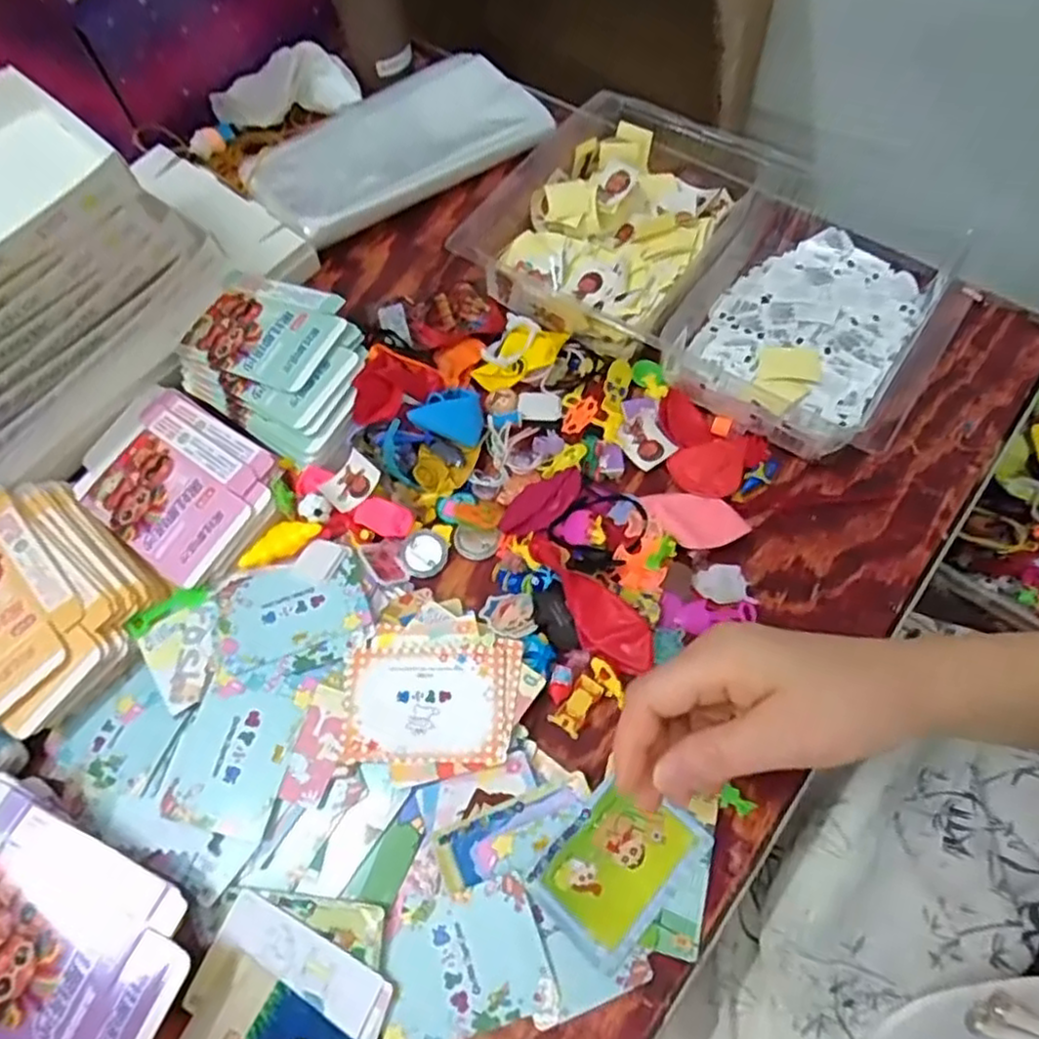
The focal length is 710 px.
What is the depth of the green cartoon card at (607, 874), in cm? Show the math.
Edge pixels: (685, 811), (580, 949)
Actual size ≈ 9.0 cm
Size in pixels = √((685 − 580)² + (949 − 811)²) = 173 px
Distance = focal length × actual size ÷ size in pixels = 710 × 9.0 ÷ 173 = 36.9 cm
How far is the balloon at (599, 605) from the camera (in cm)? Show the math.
Edge pixels: (532, 552), (653, 653)
Actual size ≈ 9.5 cm
Size in pixels = √((653 − 532)² + (653 − 552)²) = 158 px
Distance = focal length × actual size ÷ size in pixels = 710 × 9.5 ÷ 158 = 42.7 cm
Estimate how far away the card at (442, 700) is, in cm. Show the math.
Edge pixels: (343, 700), (517, 700)
Actual size ≈ 9.7 cm
Size in pixels = 517 − 343 = 174 px
Distance = focal length × actual size ÷ size in pixels = 710 × 9.7 ÷ 174 = 39.6 cm
